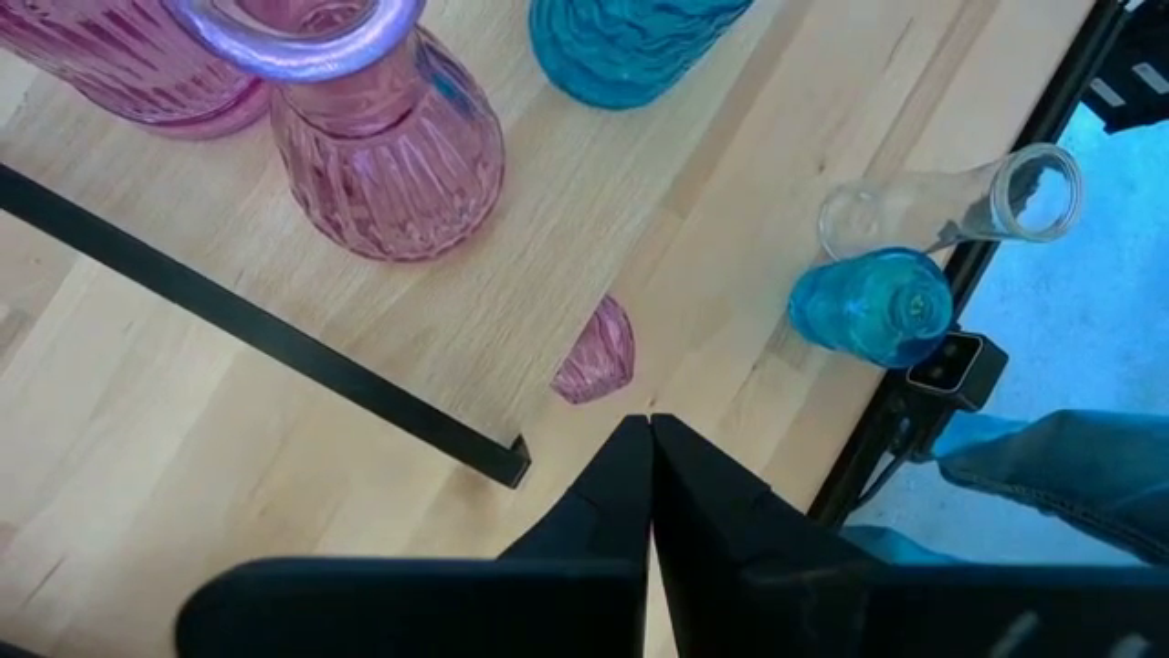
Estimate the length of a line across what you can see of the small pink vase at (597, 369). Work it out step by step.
Actual size ≈ 5.7 cm
Endpoints: (576, 403), (629, 319)
Size in the image = sqrt((629 - 576)^2 + (403 - 319)^2) = 99 px
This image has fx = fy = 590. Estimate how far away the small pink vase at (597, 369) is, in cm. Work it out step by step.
Distance from the camera = focal length * actual size / size in the image = 590 * 5.7 / 99 = 34.0 cm
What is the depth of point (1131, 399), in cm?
151.7
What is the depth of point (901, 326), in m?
0.33
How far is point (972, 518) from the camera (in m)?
1.26
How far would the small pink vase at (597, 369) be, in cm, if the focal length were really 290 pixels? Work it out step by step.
Distance from the camera = focal length * actual size / size in the image = 290 * 5.7 / 99 = 16.7 cm
